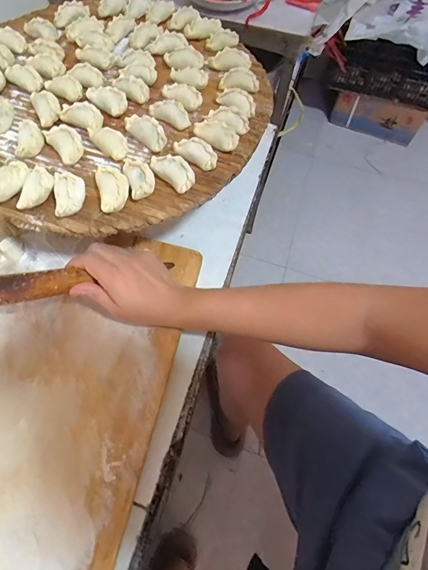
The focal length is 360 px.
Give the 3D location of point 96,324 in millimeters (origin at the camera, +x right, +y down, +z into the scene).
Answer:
(-137, 44, 422)

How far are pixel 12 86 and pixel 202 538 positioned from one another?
1070mm

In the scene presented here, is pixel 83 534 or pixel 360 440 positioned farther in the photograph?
pixel 360 440

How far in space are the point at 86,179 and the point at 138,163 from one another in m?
0.06

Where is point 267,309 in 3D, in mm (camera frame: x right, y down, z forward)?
(55, 23, 379)

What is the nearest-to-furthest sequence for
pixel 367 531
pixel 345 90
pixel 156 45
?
pixel 367 531 < pixel 156 45 < pixel 345 90

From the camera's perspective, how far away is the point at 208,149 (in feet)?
1.29

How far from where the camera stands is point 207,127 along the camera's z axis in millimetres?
406

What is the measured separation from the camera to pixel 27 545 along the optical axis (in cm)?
33.9

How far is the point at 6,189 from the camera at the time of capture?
35.5cm

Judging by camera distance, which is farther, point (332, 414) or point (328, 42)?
point (328, 42)

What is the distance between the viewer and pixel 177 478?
0.99 metres

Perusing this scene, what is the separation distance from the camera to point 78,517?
1.151ft

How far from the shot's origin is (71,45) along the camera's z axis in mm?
501

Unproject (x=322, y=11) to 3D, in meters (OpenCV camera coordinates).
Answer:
(0.402, -1.011, 1.211)

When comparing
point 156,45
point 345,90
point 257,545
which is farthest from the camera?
point 345,90

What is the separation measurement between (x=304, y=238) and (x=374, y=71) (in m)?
0.72

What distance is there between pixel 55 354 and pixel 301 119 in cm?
131.3

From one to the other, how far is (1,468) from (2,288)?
6.68 inches

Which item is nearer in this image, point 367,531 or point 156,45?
point 367,531

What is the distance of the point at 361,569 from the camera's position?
42.5 cm

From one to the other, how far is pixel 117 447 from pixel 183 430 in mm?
74

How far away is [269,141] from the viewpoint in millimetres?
604
